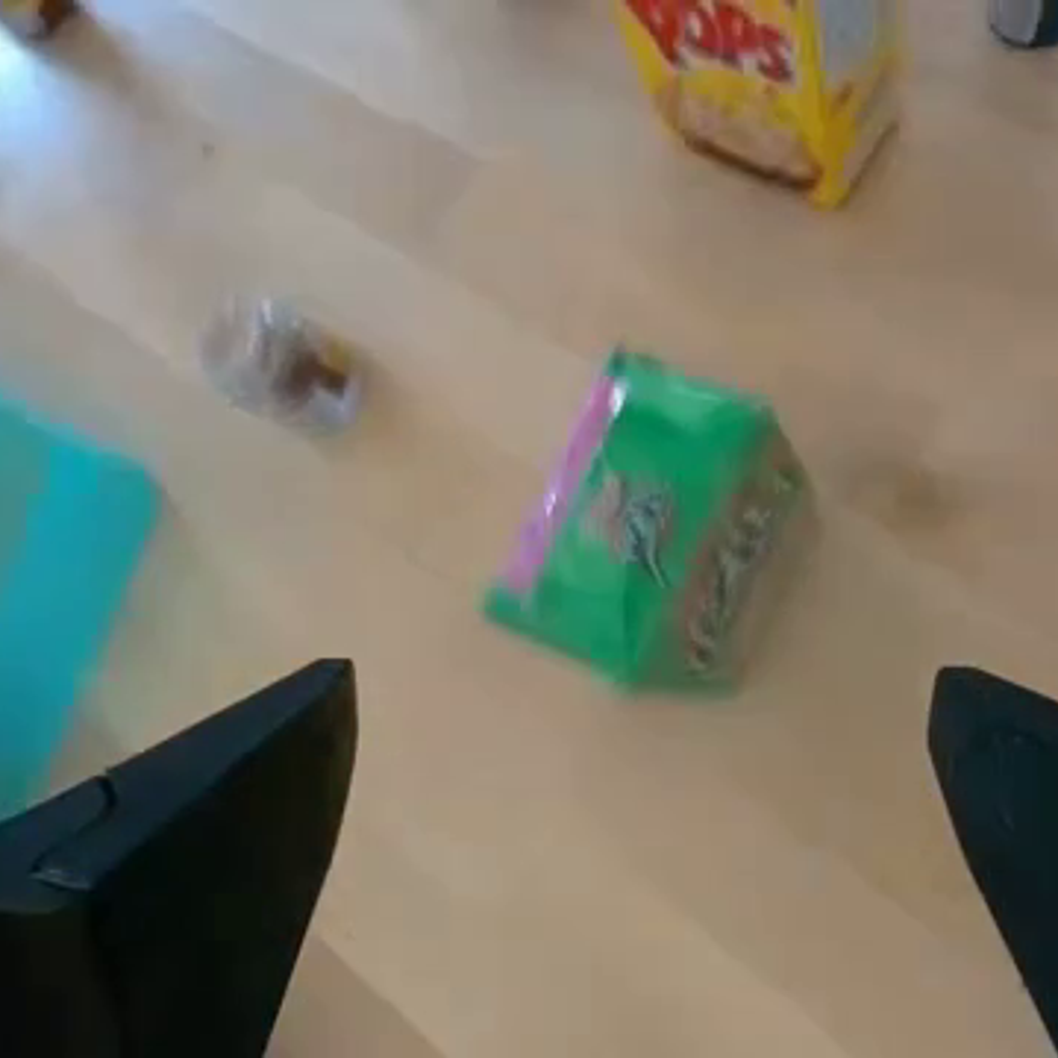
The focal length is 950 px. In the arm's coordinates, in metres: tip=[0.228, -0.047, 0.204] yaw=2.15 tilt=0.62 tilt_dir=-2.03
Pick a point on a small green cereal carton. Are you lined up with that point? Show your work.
Small green cereal carton: at (633, 586)
Spot straight below the gripper: (815, 708)
Gap right in the picture ≈ -0.026 m
Gap up in the picture ≈ 0.026 m
Picture right, in the arm's axes = (cos(yaw), sin(yaw)) = (cos(2.15), sin(2.15)) = (-0.547, 0.837)
Picture up, in the arm's axes = (-sin(yaw), cos(yaw)) = (-0.837, -0.547)
Move = gap right × picture right + gap up × picture up = -0.026 × (-0.547, 0.837) + 0.026 × (-0.837, -0.547) = (-0.008, -0.036) m
Target = tip + move = (0.228, -0.047) + (-0.008, -0.036) = (0.220, -0.083) m
Distance to move = √((-0.008)² + (-0.036)²) = 0.037 m
Lined up (within 0.02 m)? 0.037 ≥ 0.02, so no
